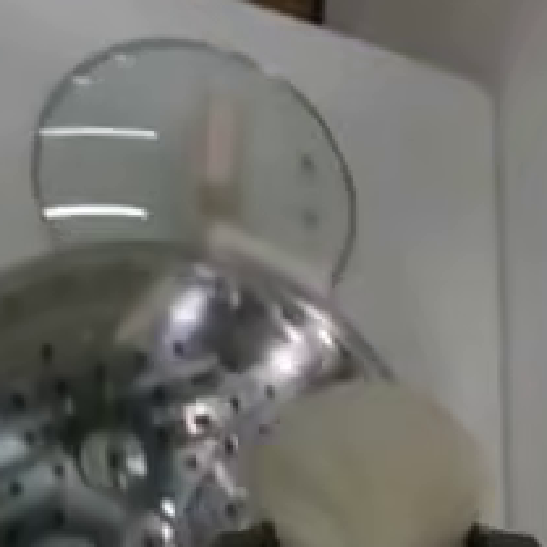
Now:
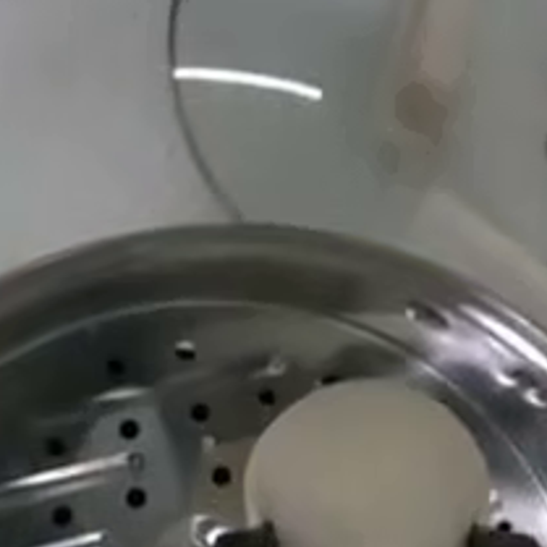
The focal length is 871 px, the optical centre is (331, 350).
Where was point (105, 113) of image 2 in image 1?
out of view
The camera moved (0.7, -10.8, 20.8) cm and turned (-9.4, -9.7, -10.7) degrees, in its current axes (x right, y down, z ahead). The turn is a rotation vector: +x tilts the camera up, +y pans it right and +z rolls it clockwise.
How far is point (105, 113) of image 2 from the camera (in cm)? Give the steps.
Match in image 1: out of view, so can't triangulate
Depth by eye ≈ 46.7 cm
